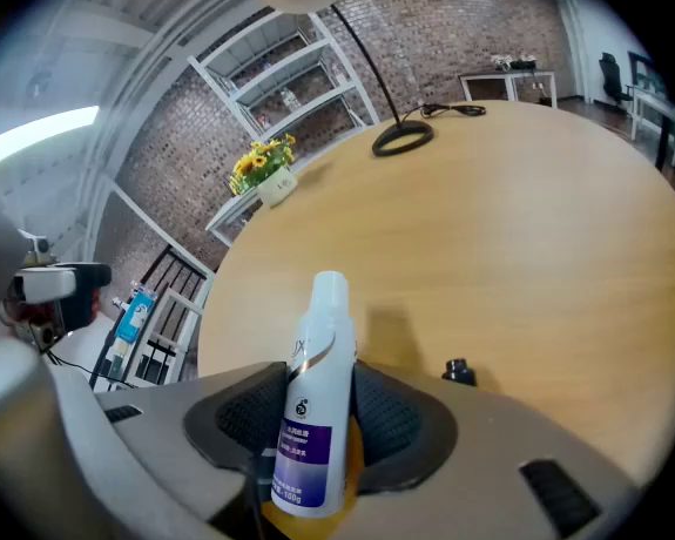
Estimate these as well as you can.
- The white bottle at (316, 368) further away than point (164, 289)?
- No.
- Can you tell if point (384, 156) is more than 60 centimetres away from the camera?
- No.
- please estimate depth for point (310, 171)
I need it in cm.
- Approximately 56.1 centimetres.
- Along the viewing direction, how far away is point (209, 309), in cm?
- Approximately 31.3 centimetres.
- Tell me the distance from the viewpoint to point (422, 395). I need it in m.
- Approximately 0.057 metres.
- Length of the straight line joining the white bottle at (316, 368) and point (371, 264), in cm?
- Approximately 11.9 centimetres.
